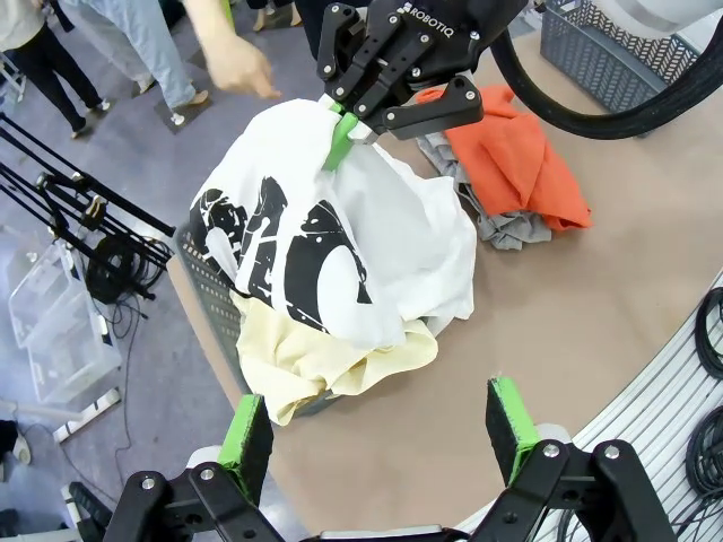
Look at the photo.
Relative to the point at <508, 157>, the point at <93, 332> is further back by four feet.
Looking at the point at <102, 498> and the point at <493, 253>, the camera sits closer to the point at <493, 253>.
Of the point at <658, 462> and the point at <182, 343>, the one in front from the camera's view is the point at <658, 462>.
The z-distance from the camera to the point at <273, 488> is four feet.
